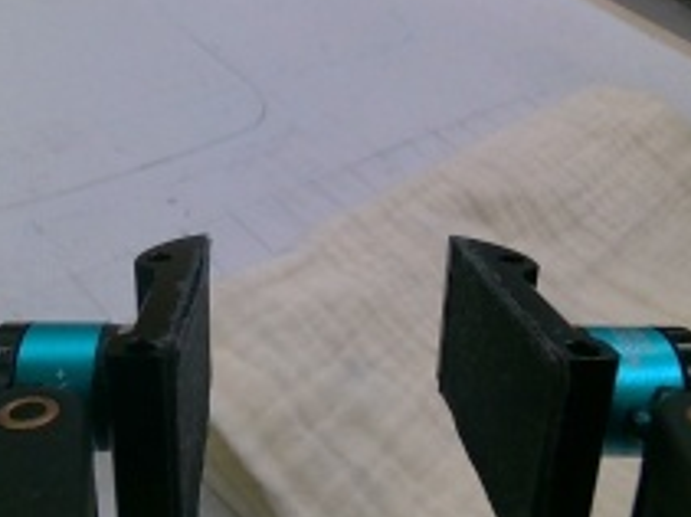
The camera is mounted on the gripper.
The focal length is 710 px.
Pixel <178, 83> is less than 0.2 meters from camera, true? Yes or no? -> no
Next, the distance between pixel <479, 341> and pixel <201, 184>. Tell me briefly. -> ~0.163 meters
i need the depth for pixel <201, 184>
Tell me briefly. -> The depth is 0.237 meters.
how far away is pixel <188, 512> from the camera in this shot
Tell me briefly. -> 0.077 meters.
